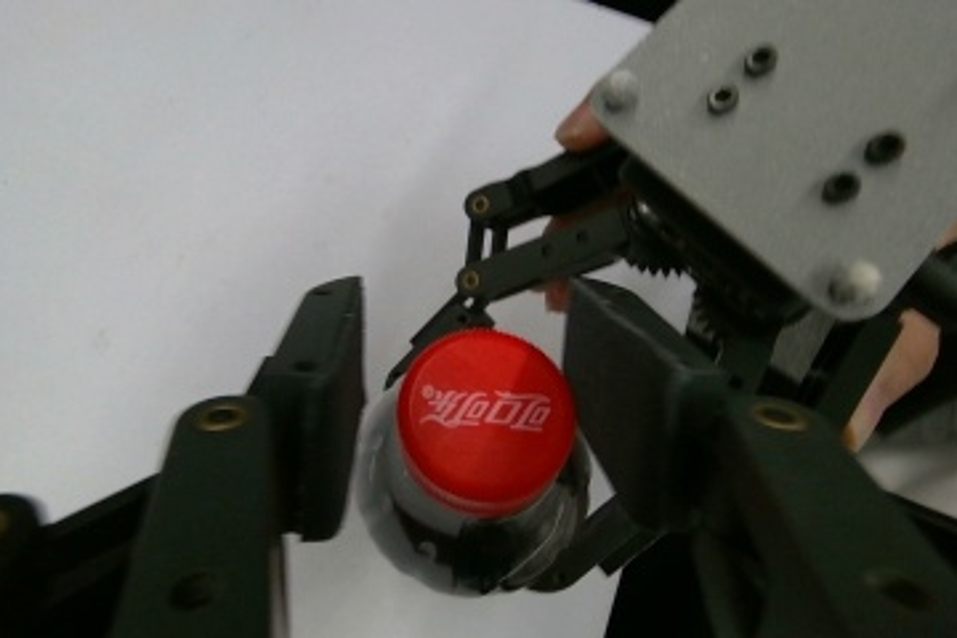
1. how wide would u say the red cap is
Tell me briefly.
In reality, the red cap is 27 millimetres wide.
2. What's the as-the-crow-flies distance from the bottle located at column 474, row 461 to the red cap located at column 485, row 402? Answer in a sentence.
The direct distance between the bottle located at column 474, row 461 and the red cap located at column 485, row 402 works out to 9 millimetres.
